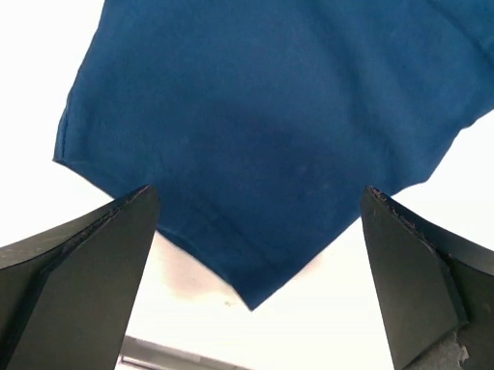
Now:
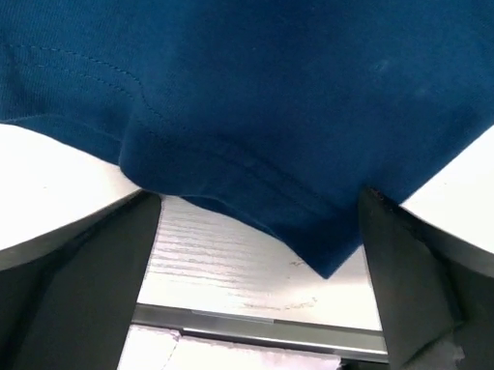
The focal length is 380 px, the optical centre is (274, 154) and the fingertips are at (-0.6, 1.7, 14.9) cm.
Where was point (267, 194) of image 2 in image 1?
[220, 241]
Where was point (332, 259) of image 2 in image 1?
[258, 296]
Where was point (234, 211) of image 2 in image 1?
[195, 250]
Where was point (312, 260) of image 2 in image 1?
[245, 294]
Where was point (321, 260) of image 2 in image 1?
[251, 295]
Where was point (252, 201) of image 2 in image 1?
[209, 245]
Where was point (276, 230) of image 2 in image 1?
[223, 268]
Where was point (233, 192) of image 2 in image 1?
[198, 236]
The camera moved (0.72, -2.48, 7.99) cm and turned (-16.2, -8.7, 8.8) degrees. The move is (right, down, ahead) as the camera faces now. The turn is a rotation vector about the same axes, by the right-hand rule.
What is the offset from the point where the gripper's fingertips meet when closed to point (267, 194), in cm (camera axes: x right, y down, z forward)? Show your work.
Match in image 1: (220, 241)
Lens distortion: small
Without the rotation = (220, 241) rotated by (16.2, 8.7, -8.8) degrees = (284, 135)
Parallax in y = 135 - 194 = -59 px
Pixels from centre = 135 - 154 = -19 px
Depth = (focal length * move down - pixels from centre * move ahead) / parallax = (380 * (-2.48) - (-19) * 7.99) / (-59) = (-942.4 - (-151.81)) / (-59) = -790.59 / (-59) = 13.4 cm
Right of the camera = (x - centre x) * depth / focal length = (267 - 274) * 13.4 / 380 = -0.2 cm
Down from the camera = (y - centre y) * depth / focal length = (194 - 154) * 13.4 / 380 = 1.4 cm
Offset = (right, down, depth) - fingertips = (-0.2, 1.4, 13.4) - (-0.6, 1.7, 14.9) = (0.4, -0.3, -1.5) cm
Would the fingertips close on that exact spot? maybe
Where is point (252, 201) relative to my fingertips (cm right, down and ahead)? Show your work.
Match in image 1: (209, 245)
Lens distortion: small
Without the rotation = (209, 245) rotated by (16.2, 8.7, -8.8) degrees = (274, 140)
Parallax in y = 140 - 201 = -61 px
Pixels from centre = 140 - 154 = -14 px
Depth = (focal length * move down - pixels from centre * move ahead) / parallax = (380 * (-2.48) - (-14) * 7.99) / (-61) = (-942.4 - (-111.86)) / (-61) = -830.54 / (-61) = 13.6 cm
Right of the camera = (x - centre x) * depth / focal length = (252 - 274) * 13.6 / 380 = -0.8 cm
Down from the camera = (y - centre y) * depth / focal length = (201 - 154) * 13.6 / 380 = 1.7 cm
Offset = (right, down, depth) - fingertips = (-0.8, 1.7, 13.6) - (-0.6, 1.7, 14.9) = (-0.2, 0.0, -1.3) cm
Would the fingertips close on that exact spot? maybe
